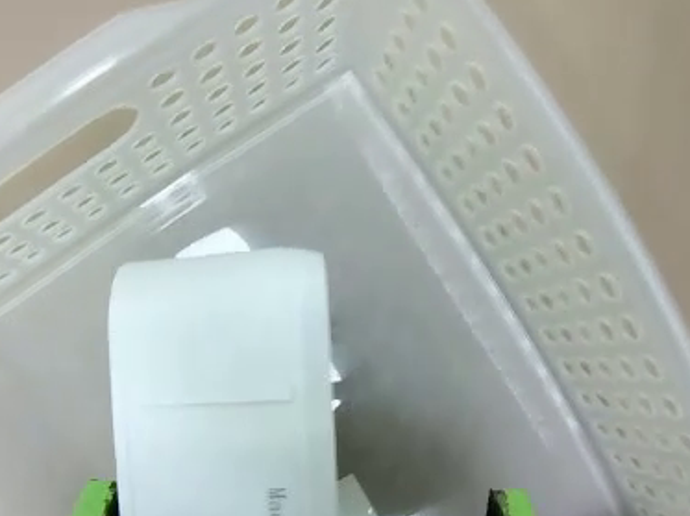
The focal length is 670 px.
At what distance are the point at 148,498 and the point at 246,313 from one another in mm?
37

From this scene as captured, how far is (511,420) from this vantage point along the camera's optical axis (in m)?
0.198

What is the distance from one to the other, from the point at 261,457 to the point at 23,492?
0.137 metres

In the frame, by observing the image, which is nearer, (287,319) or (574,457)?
(287,319)

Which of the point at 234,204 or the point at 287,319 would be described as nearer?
the point at 287,319

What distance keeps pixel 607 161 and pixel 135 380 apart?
0.163 metres

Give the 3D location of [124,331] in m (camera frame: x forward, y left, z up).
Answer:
(0.113, 0.038, -0.013)

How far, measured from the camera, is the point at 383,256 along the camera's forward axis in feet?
0.671

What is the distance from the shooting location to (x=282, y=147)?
0.209 metres

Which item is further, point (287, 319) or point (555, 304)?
point (555, 304)

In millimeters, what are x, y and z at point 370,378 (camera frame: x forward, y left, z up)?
(200, -8, -36)

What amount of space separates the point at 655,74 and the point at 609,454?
125 millimetres

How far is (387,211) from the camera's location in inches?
8.12

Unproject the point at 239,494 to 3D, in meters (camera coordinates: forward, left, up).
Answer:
(0.108, 0.017, -0.040)

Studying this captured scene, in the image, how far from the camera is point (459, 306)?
202 mm

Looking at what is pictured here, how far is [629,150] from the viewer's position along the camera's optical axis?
0.679 ft

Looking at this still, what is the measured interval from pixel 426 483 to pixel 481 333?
4.8 centimetres

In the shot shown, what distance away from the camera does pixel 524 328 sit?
200mm

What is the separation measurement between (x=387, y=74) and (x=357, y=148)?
0.096ft

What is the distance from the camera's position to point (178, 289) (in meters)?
0.115

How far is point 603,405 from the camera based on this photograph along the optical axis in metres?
0.180
